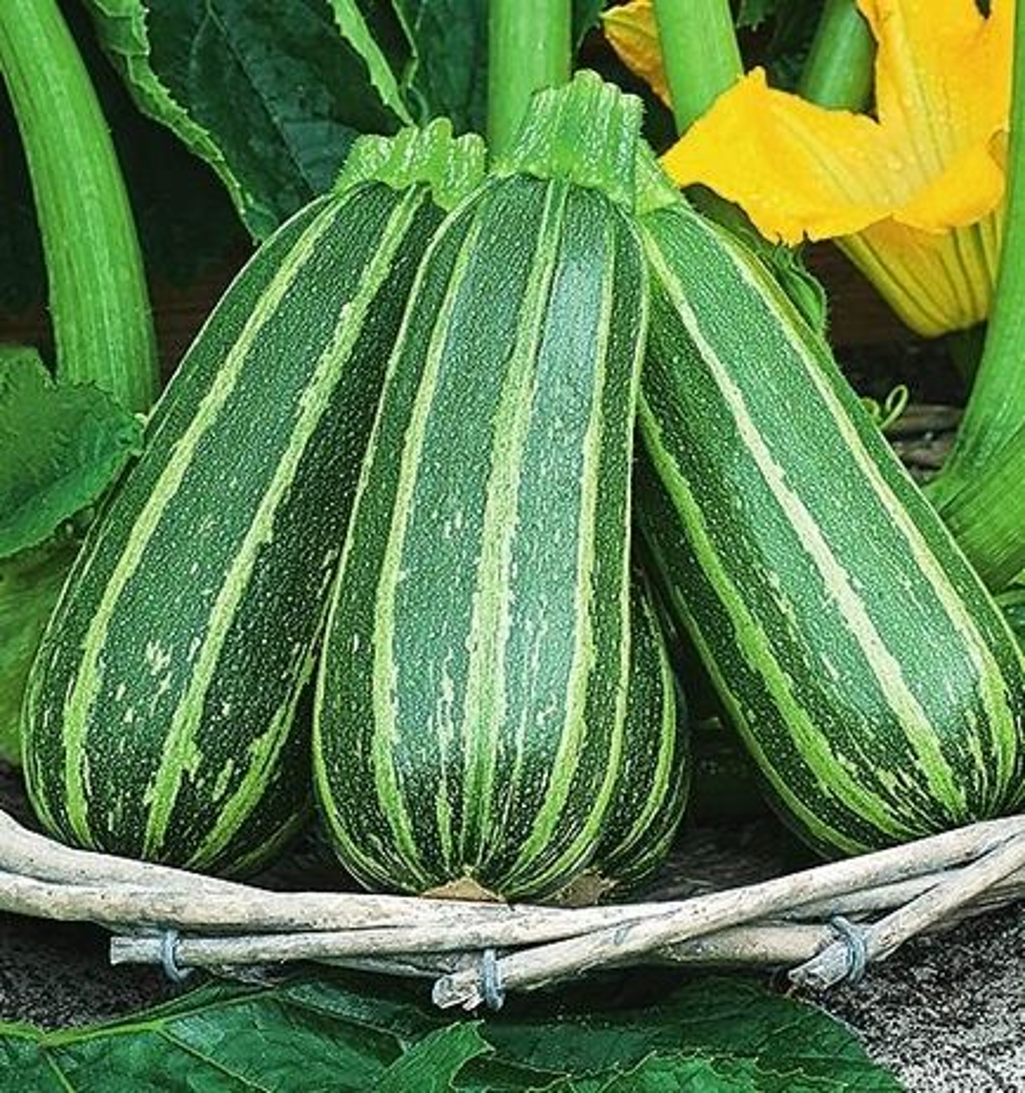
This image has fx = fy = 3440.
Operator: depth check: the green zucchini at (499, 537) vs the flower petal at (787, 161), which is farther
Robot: The flower petal
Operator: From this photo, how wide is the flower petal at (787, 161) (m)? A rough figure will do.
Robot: 0.04 metres
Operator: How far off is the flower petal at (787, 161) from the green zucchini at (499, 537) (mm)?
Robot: 181 millimetres
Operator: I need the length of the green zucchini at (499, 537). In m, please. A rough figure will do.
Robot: 0.19 metres
